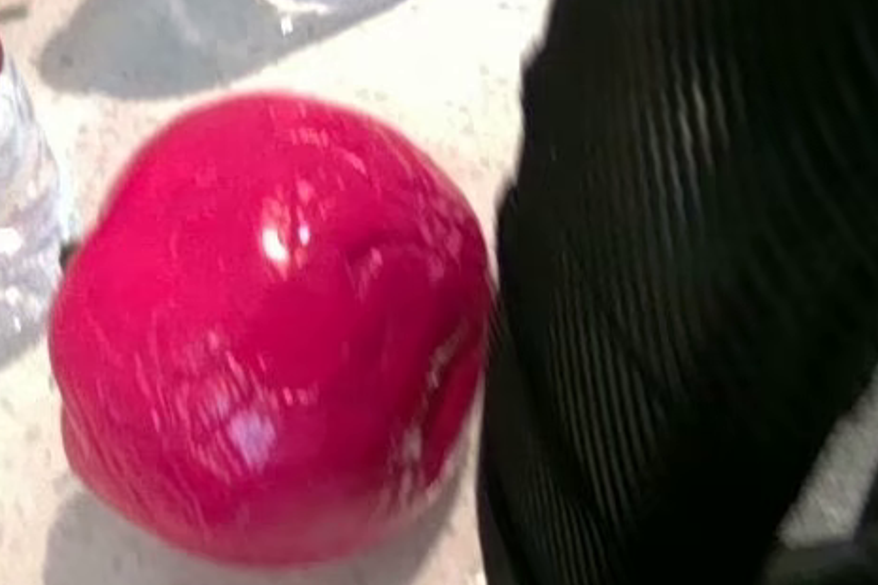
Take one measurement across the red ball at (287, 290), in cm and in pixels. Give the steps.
True span ≈ 7.6 cm
Edge pixels: (188, 549), (356, 112)
Span in pixels = sqrt((356 - 188)^2 + (549 - 112)^2) = 468 px
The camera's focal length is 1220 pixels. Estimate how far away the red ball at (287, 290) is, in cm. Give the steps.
Distance = focal length * true span / span in pixels = 1220 * 7.6 / 468 = 19.8 cm
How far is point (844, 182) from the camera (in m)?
0.063
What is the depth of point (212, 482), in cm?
18.7
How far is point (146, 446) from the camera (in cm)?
18.9
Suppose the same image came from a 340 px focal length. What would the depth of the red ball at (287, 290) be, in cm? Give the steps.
Distance = focal length * true span / span in pixels = 340 * 7.6 / 468 = 5.5 cm
